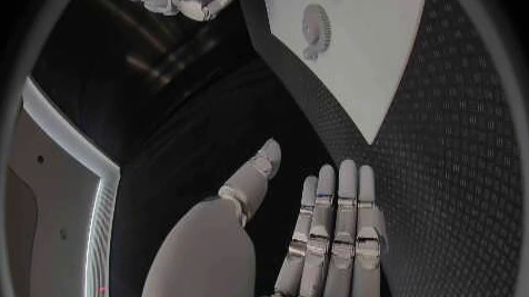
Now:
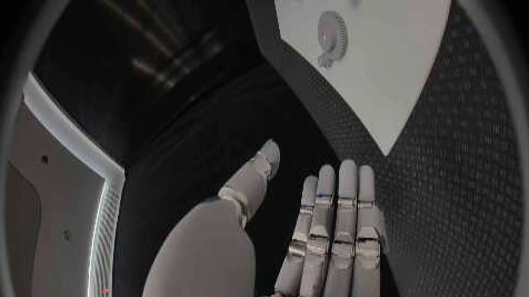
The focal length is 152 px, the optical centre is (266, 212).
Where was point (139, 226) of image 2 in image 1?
[135, 223]
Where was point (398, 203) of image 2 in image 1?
[384, 191]
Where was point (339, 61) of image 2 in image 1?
[323, 53]
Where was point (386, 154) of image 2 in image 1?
[370, 142]
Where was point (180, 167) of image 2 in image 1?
[175, 163]
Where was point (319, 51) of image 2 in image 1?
[304, 44]
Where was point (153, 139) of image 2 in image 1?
[148, 136]
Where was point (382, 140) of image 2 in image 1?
[366, 129]
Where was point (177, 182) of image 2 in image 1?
[171, 179]
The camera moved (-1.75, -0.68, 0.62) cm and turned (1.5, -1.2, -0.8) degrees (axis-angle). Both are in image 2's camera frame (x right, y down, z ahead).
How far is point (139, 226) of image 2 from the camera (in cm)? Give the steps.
In image 1: (135, 223)
Lens distortion: too large to triangulate
Estimated depth ≈ 102.7 cm
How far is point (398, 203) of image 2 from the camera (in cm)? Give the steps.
In image 1: (384, 191)
Lens distortion: too large to triangulate
Estimated depth ≈ 17.9 cm
